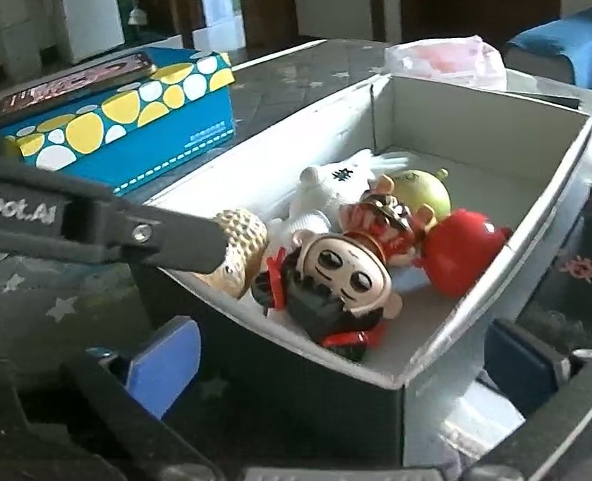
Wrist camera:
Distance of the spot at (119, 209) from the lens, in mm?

Approx. 124 mm.

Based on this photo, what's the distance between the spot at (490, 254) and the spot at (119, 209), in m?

Approx. 0.190 m.

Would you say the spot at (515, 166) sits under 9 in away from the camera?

No.

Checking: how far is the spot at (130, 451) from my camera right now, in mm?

Approx. 65 mm.

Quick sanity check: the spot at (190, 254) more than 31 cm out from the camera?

No.

